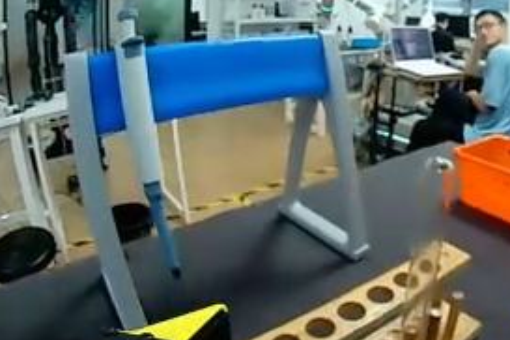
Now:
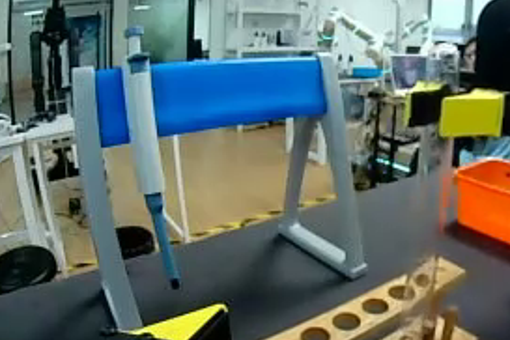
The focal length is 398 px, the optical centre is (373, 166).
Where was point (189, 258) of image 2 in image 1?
[190, 241]
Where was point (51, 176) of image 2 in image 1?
[49, 154]
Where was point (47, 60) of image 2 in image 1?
[43, 39]
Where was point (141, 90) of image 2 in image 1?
[136, 75]
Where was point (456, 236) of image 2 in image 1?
[460, 215]
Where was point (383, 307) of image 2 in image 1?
[388, 295]
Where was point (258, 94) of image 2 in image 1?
[258, 75]
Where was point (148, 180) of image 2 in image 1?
[145, 169]
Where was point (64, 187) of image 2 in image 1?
[62, 165]
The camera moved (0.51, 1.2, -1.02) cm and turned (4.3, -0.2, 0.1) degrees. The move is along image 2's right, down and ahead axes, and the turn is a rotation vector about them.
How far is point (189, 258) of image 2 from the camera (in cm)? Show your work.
In image 1: (190, 241)
Lens distortion: too large to triangulate
Estimated depth: about 49.8 cm
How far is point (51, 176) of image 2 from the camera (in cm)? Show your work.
In image 1: (49, 154)
Lens distortion: too large to triangulate
Estimated depth: about 233.5 cm
